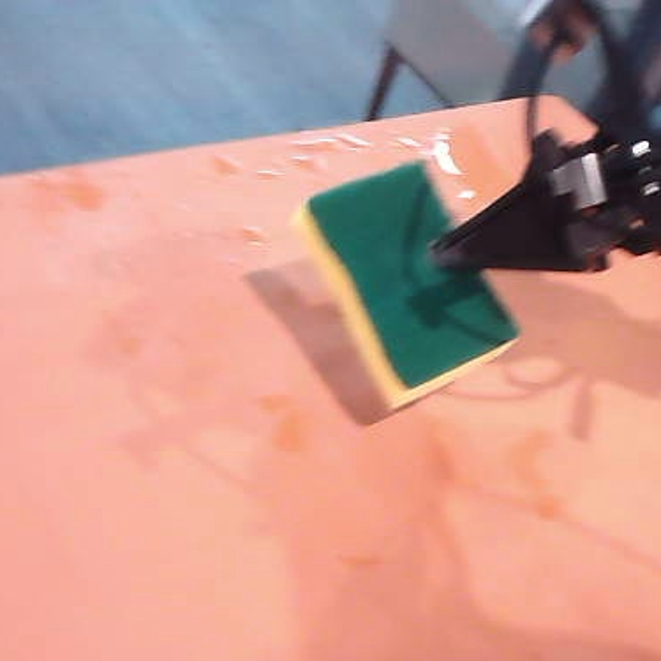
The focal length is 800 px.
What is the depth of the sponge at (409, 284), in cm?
38.0
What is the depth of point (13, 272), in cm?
39.3
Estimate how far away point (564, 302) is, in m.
0.528
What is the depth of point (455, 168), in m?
0.581
